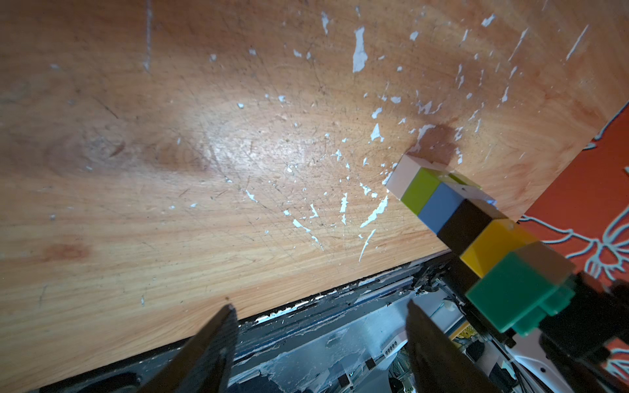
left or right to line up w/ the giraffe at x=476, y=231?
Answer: Right
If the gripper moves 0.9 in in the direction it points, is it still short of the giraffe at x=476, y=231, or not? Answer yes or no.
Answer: Yes
